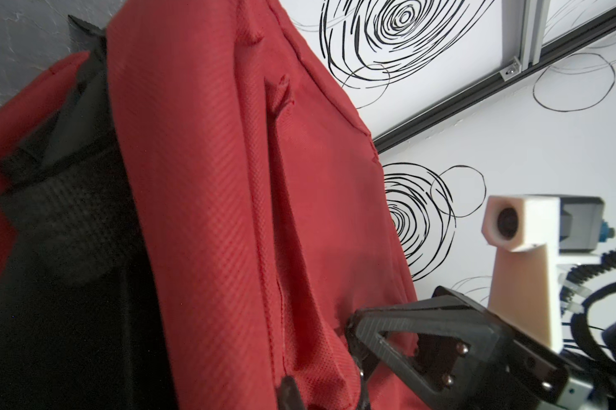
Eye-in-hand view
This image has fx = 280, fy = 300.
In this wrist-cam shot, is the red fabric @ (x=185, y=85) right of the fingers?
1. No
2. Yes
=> 1
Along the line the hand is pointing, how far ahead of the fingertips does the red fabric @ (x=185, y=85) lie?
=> 0.7 cm
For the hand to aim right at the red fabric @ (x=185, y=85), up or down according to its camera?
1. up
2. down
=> 1
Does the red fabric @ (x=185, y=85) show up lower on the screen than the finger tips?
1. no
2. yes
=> 1
